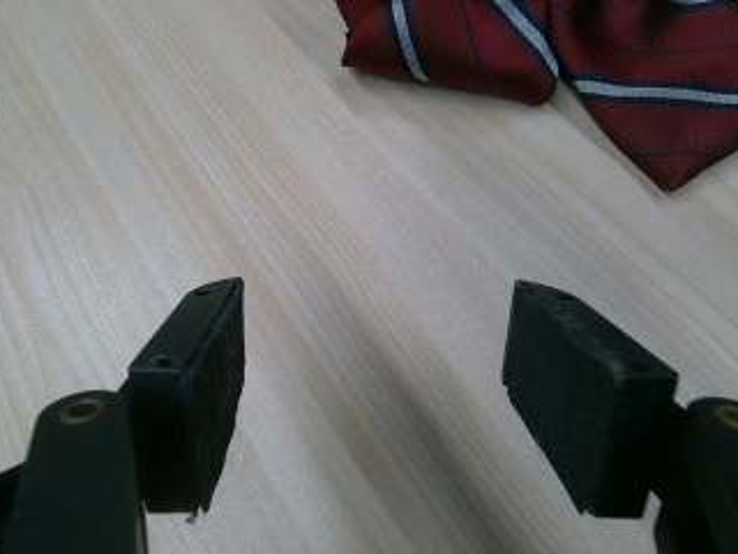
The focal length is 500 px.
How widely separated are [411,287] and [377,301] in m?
0.01

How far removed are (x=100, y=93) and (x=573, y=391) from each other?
180mm

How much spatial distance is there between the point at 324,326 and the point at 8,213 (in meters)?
0.12

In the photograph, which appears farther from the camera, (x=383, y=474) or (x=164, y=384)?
(x=383, y=474)

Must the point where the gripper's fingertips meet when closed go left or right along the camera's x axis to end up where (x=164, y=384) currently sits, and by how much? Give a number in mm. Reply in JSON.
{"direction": "left", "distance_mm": 26}

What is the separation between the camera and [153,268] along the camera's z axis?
15.2cm

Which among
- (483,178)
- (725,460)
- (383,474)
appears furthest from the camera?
(483,178)

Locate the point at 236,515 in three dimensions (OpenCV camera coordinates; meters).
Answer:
(-0.035, 0.063, 0.129)

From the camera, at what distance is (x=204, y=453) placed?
7.2 cm

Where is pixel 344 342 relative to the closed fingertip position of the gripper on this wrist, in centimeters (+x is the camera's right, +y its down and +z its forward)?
(-0.6, 1.2, 3.0)

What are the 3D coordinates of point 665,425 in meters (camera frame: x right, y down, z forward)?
(0.039, 0.020, 0.069)

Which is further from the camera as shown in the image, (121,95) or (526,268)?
(121,95)

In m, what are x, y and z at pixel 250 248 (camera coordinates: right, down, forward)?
(-0.037, -0.009, 0.153)

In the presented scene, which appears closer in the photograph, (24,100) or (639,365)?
(639,365)

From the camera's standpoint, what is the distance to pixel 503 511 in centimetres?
12.8

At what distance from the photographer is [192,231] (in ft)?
0.51

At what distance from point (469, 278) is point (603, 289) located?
0.119ft

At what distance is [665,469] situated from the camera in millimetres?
70

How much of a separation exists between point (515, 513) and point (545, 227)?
3.09 inches

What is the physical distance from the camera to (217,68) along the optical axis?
6.85 inches

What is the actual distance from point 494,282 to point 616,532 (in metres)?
0.07

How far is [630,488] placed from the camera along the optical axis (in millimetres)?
73

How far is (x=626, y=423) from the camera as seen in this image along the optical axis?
69 millimetres

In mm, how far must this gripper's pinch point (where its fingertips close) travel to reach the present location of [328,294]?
36

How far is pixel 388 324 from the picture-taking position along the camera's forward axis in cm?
14.4

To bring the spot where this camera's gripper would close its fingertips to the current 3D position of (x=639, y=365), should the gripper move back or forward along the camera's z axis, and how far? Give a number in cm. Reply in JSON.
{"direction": "back", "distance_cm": 4.3}

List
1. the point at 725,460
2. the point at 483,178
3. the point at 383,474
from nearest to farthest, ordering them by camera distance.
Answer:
the point at 725,460
the point at 383,474
the point at 483,178
